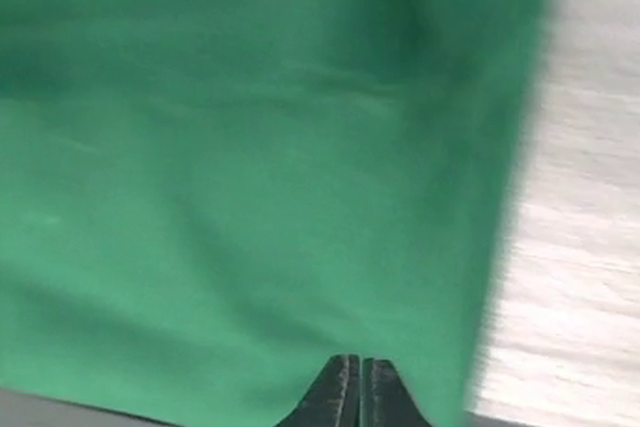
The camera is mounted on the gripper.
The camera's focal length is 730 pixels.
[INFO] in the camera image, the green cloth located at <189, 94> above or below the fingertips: above
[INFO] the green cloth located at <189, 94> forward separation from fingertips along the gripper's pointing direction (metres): 0.09
